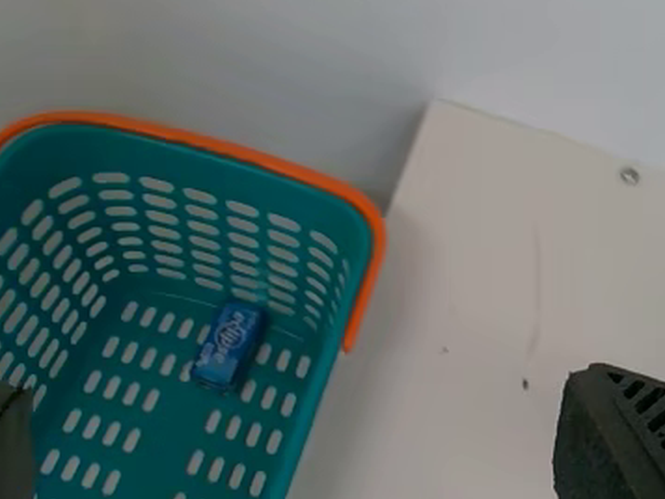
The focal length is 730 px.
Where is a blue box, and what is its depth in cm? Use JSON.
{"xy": [231, 345], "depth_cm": 61.8}
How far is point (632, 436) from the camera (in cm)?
9.8
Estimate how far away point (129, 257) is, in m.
0.628
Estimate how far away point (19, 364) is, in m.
0.546
